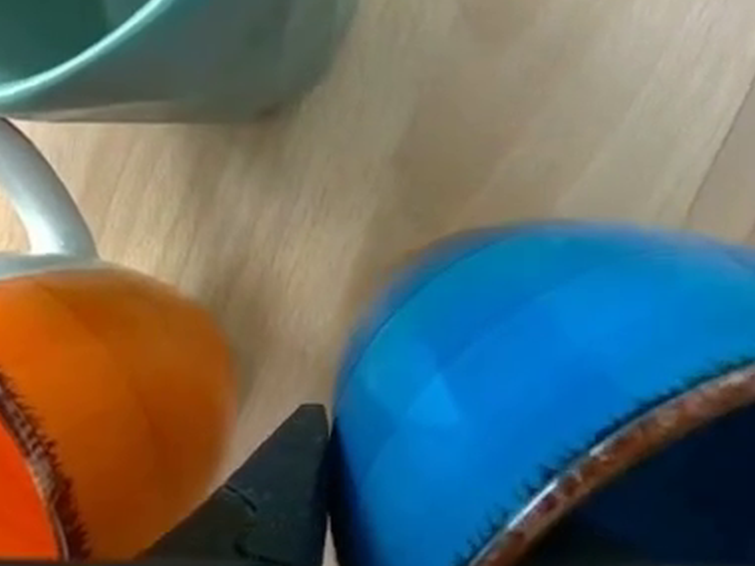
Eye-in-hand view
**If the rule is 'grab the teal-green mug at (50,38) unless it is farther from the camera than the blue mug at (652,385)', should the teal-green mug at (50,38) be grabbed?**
no

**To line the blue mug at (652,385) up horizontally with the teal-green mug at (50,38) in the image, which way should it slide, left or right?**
left

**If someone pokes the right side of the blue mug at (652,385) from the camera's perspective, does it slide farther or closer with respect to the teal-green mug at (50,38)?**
closer

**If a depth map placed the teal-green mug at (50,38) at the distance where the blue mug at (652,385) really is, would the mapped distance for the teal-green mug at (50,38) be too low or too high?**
too low

